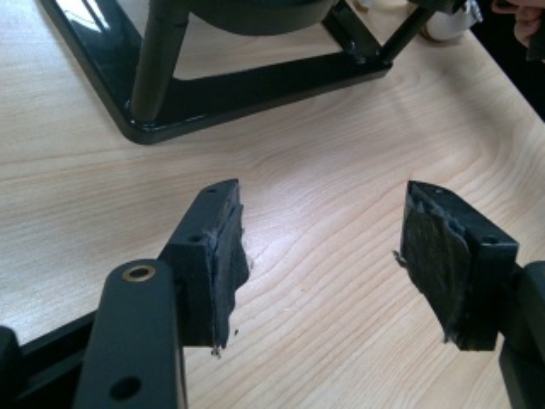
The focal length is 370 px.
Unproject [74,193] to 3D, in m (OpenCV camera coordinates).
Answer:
(-0.095, -0.005, 0.179)

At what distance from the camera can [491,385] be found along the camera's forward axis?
237 mm

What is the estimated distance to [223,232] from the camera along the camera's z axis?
0.090 m

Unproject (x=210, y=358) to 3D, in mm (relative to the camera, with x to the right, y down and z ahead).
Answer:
(-29, 71, 171)

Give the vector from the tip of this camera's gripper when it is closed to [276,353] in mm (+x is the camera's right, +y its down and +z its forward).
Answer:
(-12, 73, 75)

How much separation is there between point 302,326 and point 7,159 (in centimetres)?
16.5

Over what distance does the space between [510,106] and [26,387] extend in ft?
1.834

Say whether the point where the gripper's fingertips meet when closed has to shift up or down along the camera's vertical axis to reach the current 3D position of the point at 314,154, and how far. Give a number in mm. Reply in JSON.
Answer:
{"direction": "up", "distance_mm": 38}

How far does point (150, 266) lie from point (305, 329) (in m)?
0.142

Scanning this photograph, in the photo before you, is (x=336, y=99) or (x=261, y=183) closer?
(x=261, y=183)

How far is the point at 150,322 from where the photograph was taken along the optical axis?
0.060m

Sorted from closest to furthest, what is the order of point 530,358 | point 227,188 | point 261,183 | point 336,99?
point 530,358 → point 227,188 → point 261,183 → point 336,99

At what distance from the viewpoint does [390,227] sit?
264 mm

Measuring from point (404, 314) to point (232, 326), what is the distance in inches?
4.57

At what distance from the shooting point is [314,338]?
0.198 meters

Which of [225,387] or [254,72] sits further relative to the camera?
[254,72]

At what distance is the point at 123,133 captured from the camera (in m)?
0.205

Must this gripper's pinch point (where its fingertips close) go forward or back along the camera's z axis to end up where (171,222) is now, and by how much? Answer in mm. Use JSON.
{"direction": "forward", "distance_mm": 83}

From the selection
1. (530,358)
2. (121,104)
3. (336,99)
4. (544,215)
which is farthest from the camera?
(544,215)

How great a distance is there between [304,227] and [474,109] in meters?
0.307

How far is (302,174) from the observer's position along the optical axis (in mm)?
250

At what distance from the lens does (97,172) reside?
0.189 m

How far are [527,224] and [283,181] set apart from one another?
0.269 meters

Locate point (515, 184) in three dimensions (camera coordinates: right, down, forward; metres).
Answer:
(0.255, -0.021, 0.377)

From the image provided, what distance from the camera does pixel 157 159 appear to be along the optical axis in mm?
208

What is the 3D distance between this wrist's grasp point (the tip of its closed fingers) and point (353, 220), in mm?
146

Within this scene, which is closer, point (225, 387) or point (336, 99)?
point (225, 387)
